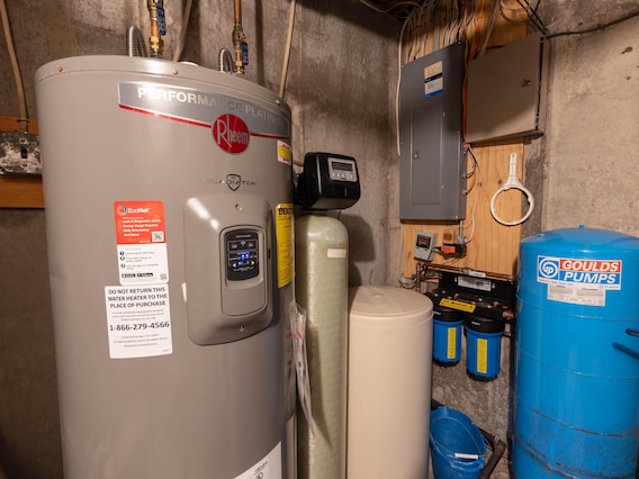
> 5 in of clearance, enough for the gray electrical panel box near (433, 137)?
Nope.
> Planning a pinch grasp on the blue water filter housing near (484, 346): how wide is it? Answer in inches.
5.9 in.
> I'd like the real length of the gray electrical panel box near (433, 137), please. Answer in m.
0.809 m.
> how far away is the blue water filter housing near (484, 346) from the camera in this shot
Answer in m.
1.643 m.
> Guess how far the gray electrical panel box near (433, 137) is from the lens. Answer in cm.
180.6 cm.
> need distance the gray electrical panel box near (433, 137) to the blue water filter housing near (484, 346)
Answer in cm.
99.9 cm.
